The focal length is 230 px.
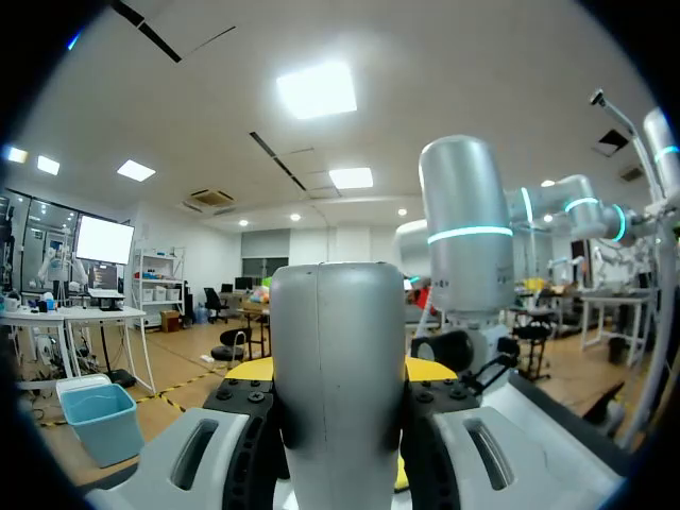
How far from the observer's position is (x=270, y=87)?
4.625ft

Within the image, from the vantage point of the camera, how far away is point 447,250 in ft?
0.649

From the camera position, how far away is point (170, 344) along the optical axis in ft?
8.219

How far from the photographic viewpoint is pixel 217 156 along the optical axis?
2334 millimetres

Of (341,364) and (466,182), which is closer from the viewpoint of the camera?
(341,364)

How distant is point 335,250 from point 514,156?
13.653 feet

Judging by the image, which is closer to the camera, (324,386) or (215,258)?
(324,386)

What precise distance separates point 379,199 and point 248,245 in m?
3.697

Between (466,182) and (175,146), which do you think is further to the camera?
(175,146)

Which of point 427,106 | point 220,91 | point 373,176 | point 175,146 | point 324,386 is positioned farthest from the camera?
point 373,176

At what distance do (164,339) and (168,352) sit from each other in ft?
2.409

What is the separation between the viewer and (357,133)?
86.17 inches

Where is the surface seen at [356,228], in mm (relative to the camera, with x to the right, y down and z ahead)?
(261, -790, 5226)

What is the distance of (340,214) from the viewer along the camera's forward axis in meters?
4.687

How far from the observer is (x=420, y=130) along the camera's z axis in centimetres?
205.8

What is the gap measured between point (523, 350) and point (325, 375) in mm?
3289

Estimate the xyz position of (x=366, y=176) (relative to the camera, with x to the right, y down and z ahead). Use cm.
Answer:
(31.2, -129.2, 321.0)

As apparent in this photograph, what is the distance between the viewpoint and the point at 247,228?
5.408 metres

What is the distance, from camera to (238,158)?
2.494m

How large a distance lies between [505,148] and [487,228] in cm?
296.9

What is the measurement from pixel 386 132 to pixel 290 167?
142.6 cm

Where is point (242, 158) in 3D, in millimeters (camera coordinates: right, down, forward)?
(-1346, -1366, 2513)

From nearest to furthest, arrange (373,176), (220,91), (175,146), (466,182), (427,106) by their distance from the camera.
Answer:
(466,182) < (220,91) < (427,106) < (175,146) < (373,176)
